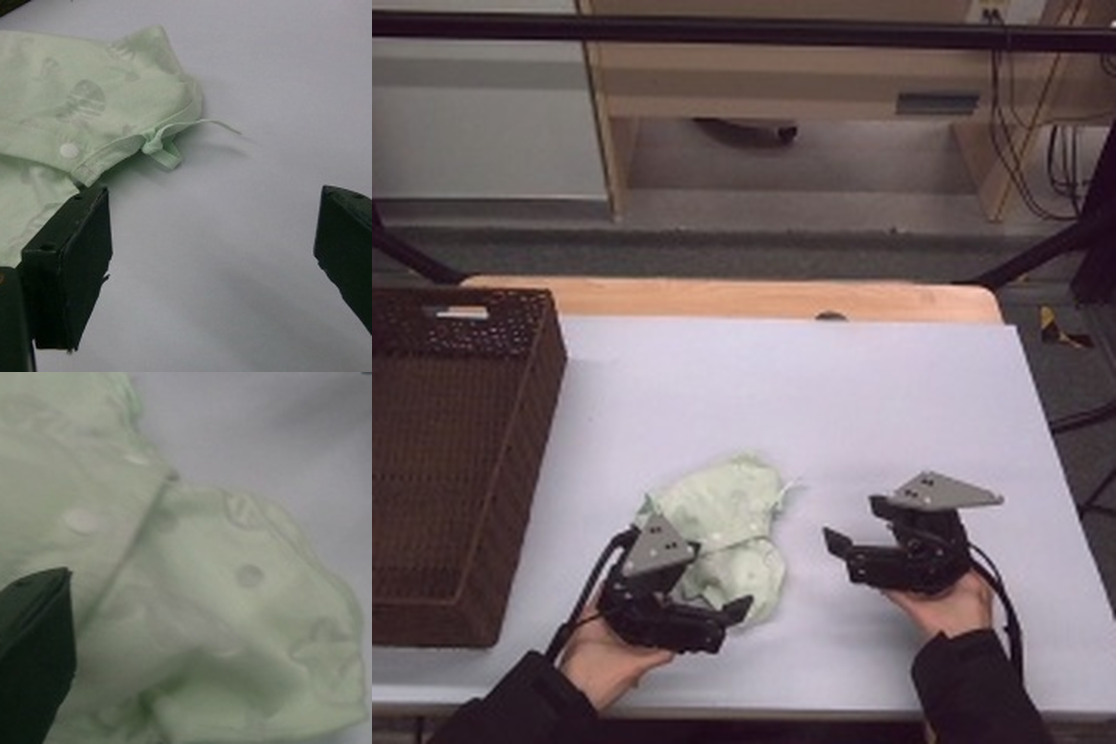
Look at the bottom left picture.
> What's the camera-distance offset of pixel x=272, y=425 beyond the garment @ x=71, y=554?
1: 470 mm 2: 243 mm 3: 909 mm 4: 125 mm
4: 125 mm
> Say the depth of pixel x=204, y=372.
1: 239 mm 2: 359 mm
1: 239 mm
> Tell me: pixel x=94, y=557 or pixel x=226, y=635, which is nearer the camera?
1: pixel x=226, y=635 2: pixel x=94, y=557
2: pixel x=94, y=557
